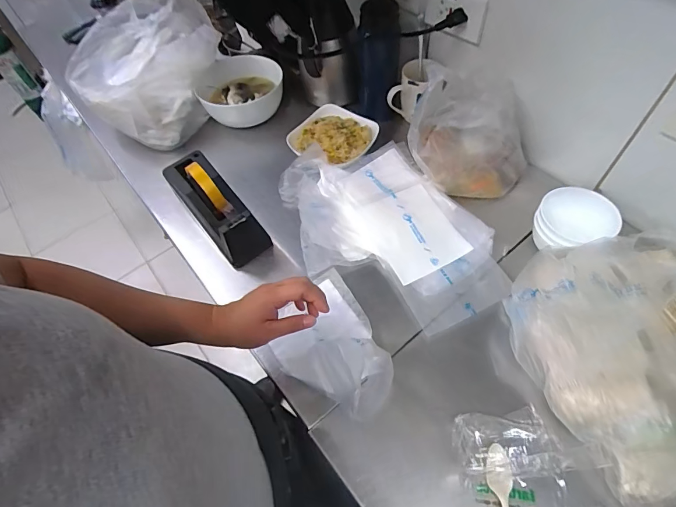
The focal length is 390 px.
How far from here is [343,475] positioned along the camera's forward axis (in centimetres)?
47.1

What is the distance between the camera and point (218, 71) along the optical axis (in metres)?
0.855

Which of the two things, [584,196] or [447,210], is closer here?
[584,196]

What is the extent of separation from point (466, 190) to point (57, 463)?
637 mm

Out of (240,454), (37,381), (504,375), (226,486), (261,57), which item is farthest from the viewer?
(261,57)

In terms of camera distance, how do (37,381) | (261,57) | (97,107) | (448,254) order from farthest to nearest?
(261,57)
(97,107)
(448,254)
(37,381)

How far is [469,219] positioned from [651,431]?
0.358 m

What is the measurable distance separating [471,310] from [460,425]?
0.544 ft

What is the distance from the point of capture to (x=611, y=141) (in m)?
0.759

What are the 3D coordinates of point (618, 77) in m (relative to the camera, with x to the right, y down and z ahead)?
(0.491, -0.309, 0.674)

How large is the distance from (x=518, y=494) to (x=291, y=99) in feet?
3.162

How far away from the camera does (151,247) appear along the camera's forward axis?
76.97 inches

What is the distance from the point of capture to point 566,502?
43.9 cm

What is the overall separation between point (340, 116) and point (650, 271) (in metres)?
0.568

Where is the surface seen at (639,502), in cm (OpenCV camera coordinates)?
(32.3, 26.7, 41.3)

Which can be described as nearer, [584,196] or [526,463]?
[526,463]

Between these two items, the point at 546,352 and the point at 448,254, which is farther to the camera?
the point at 448,254

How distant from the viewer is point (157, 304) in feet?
1.432

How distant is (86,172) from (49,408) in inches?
59.43

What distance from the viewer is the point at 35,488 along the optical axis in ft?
0.550

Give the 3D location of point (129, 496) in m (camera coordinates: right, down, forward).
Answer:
(-0.104, 0.121, 0.193)

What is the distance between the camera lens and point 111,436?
0.205 meters

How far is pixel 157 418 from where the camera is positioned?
0.234 meters
